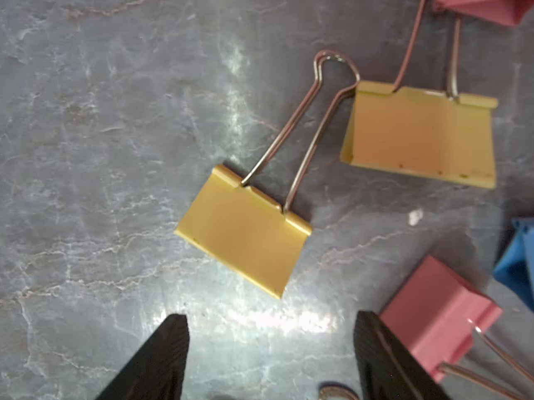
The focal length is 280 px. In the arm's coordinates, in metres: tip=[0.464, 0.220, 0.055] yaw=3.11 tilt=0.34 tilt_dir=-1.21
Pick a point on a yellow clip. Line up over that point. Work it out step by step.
Yellow clip: at (248, 230)
Going straight down, the gripper lands at: (277, 288)
Gap right in the image: about -0.014 m
Gap up in the image: about 0.022 m
Image right, in the arm's axes = (cos(yaw), sin(yaw)) = (cos(3.11), sin(3.11)) = (-1.000, 0.032)
Image up, in the arm's axes = (-sin(yaw), cos(yaw)) = (-0.032, -1.000)
Move = gap right * image right + gap up * image up = -0.014 * (-1.000, 0.032) + 0.022 * (-0.032, -1.000) = (0.013, -0.022) m
New position = tip + move = (0.464, 0.220) + (0.013, -0.022) = (0.477, 0.198) m
Length of the move = sqrt(0.013^2 + (-0.022)^2) = 0.026 m
Lined up to begin with (within 0.02 m)? 0.026 >= 0.02, so no
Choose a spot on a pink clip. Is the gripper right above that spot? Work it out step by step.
Pink clip: at (431, 315)
Going straight down, the gripper lands at: (277, 288)
Gap right in the image: about 0.064 m
Gap up in the image: about -0.007 m
Image right, in the arm's axes = (cos(yaw), sin(yaw)) = (cos(3.11), sin(3.11)) = (-1.000, 0.032)
Image up, in the arm's axes = (-sin(yaw), cos(yaw)) = (-0.032, -1.000)
Move = gap right * image right + gap up * image up = 0.064 * (-1.000, 0.032) + (-0.007) * (-0.032, -1.000) = (-0.064, 0.009) m
New position = tip + move = (0.464, 0.220) + (-0.064, 0.009) = (0.400, 0.229) m
Length of the move = sqrt((-0.064)^2 + 0.009^2) = 0.065 m
Lined up (within 0.02 m)? 0.065 >= 0.02, so no
